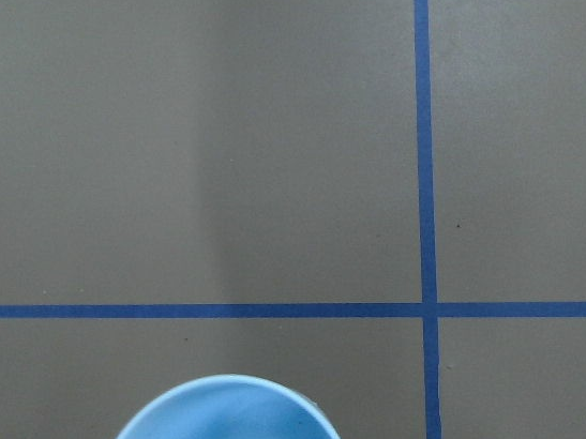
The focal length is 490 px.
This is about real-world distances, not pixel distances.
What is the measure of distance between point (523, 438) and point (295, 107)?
276 mm

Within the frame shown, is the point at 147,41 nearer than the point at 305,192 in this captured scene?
No

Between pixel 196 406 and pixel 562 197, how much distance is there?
0.884ft

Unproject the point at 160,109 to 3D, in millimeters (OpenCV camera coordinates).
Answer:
(-104, -86, 391)

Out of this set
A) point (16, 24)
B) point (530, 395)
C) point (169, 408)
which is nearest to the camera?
point (169, 408)

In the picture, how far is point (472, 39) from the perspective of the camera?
35.0cm

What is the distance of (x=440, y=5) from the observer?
35.7cm

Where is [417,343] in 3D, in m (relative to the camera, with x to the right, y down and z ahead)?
(0.085, 0.085, 0.335)

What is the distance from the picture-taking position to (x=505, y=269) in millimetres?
329

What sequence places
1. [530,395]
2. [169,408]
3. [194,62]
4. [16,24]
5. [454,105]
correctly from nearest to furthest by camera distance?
1. [169,408]
2. [530,395]
3. [454,105]
4. [194,62]
5. [16,24]

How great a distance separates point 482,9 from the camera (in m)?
0.351

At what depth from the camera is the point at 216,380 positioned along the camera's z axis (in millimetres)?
192

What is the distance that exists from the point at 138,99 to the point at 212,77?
0.062 metres

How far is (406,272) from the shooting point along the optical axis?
341mm

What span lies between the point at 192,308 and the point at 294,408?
0.171 m

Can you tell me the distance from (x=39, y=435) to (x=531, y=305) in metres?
0.374

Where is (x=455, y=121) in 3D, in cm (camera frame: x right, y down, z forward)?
(11.5, -6.9, 34.6)

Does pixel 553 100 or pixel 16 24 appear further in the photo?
pixel 16 24

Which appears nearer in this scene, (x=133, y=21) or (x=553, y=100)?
(x=553, y=100)

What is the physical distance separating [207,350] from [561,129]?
294mm

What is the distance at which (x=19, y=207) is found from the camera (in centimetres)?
40.6

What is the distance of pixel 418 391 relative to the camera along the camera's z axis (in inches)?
13.04

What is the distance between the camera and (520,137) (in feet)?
1.103
